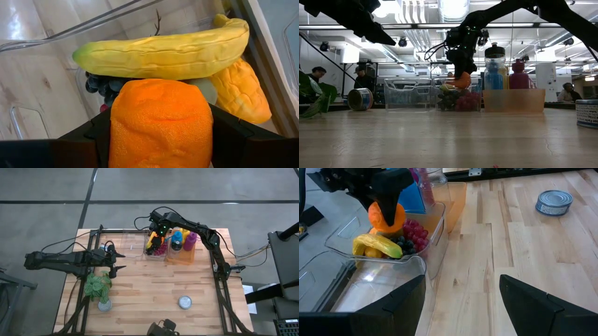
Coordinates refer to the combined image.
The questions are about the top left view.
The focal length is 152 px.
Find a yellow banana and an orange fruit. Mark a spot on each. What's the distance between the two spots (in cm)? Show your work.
Yellow banana: pixel (163, 53), depth ≈ 12.5 cm
Orange fruit: pixel (160, 125), depth ≈ 7.5 cm
Offset in the image plane ≈ 4.7 cm
Depth offset = 12.5 − 7.5 = 5.0 cm
Total distance = √(offset in the image plane² + depth offset²) = √(4.7² + 5.0²) = 6.9 cm
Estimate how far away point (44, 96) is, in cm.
23.7
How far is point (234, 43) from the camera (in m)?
0.136
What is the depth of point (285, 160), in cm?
4.4
